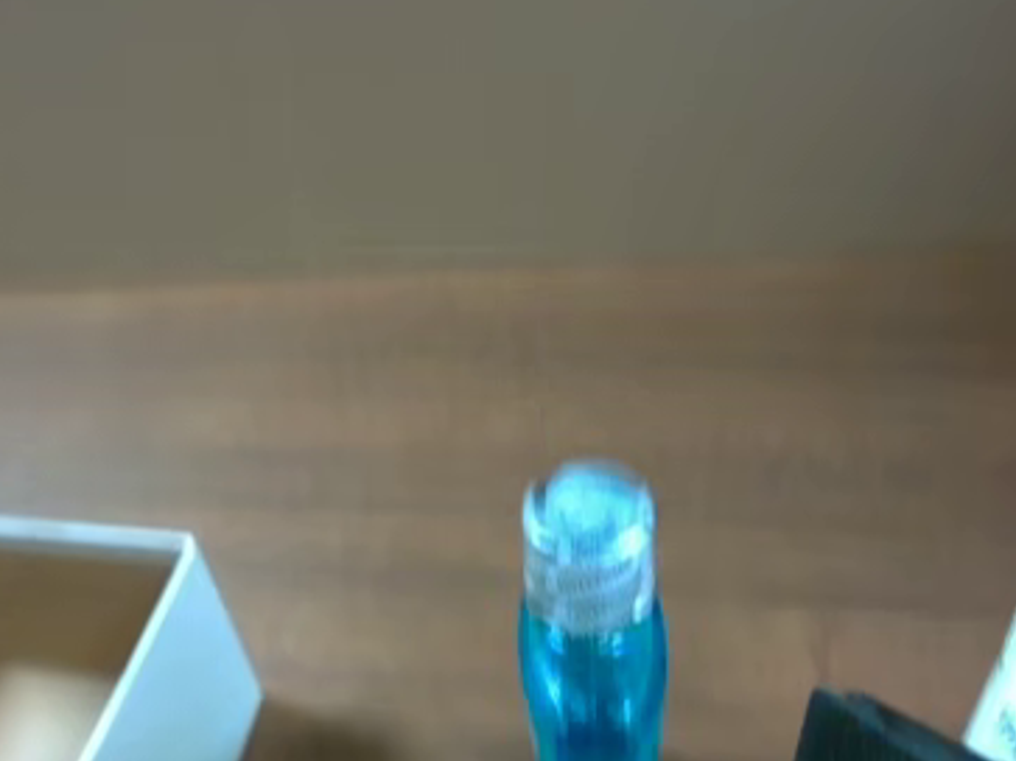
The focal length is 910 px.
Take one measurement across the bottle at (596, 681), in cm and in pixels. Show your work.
Actual size ≈ 3.7 cm
Opposite edges: (521, 681), (664, 681)
Size in the image = 664 − 521 = 143 px
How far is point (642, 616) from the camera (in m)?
0.220
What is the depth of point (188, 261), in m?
0.667
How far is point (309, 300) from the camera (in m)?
0.641
